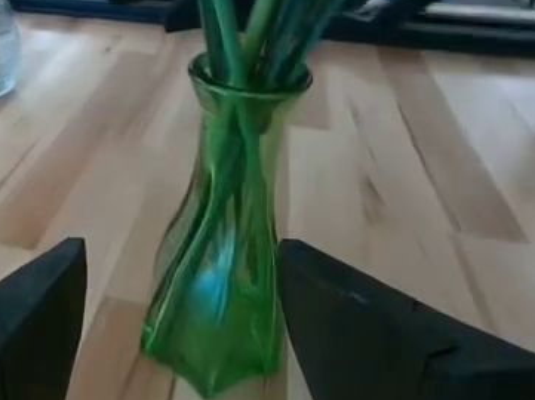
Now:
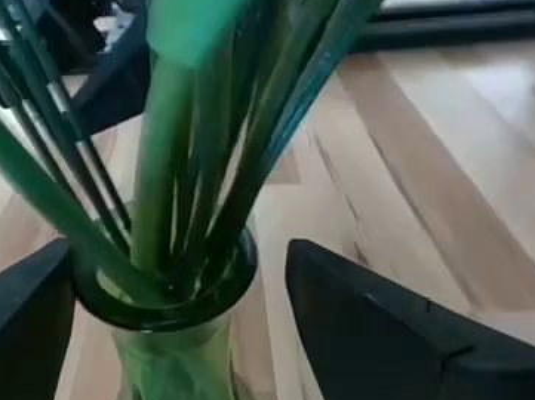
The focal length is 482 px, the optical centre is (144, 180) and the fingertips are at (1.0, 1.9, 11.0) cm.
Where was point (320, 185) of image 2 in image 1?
[347, 133]
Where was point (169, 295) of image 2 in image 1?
[252, 77]
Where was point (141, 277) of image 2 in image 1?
[241, 52]
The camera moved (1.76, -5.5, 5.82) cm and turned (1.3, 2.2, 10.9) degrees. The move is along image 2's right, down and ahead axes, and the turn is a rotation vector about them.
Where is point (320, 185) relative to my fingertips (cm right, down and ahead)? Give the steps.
In image 1: (347, 133)
Lens distortion: small
Corrected for the turn = (347, 133) rotated by (-1.3, -2.2, -10.9) degrees = (314, 109)
Disparity in y = 109 - 185 = -76 px
Pixels from centre = 109 - 180 = -71 px
Depth = (focal length * move down - pixels from centre * move ahead) / disparity = (482 * (-5.5) - (-71) * 5.82) / (-76) = (-2651 - (-413.22)) / (-76) = -2237.78 / (-76) = 29.4 cm
Right of the camera = (x - centre x) * depth / focal length = (320 - 144) * 29.4 / 482 = 10.7 cm
Down from the camera = (y - centre y) * depth / focal length = (185 - 180) * 29.4 / 482 = 0.3 cm
From the fingertips = (right, down, depth) - fingertips = (10.7, 0.3, 29.4) - (1.0, 1.9, 11.0) = (9.7, -1.6, 18.4) cm
Between the fingers? no
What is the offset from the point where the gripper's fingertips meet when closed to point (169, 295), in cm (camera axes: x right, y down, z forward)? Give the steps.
In image 1: (252, 77)
Lens distortion: small
Corrected for the turn = (252, 77) rotated by (-1.3, -2.2, -10.9) degrees = (212, 72)
Disparity in y = 72 - 295 = -223 px
Pixels from centre = 72 - 180 = -108 px
Depth = (focal length * move down - pixels from centre * move ahead) / disparity = (482 * (-5.5) - (-108) * 5.82) / (-223) = (-2651 - (-628.56)) / (-223) = -2022.44 / (-223) = 9.1 cm
Right of the camera = (x - centre x) * depth / focal length = (169 - 144) * 9.1 / 482 = 0.5 cm
Down from the camera = (y - centre y) * depth / focal length = (295 - 180) * 9.1 / 482 = 2.2 cm
From the fingertips = (right, down, depth) - fingertips = (0.5, 2.2, 9.1) - (1.0, 1.9, 11.0) = (-0.5, 0.3, -1.9) cm
Between the fingers? yes
